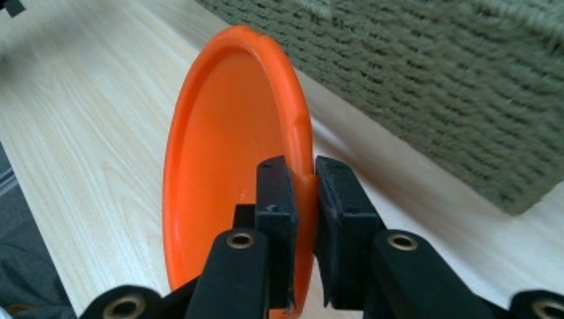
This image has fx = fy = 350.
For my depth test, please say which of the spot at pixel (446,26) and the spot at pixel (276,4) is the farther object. the spot at pixel (276,4)
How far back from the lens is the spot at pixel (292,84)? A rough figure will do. 109 mm
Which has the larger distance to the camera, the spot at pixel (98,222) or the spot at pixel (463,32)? the spot at pixel (98,222)
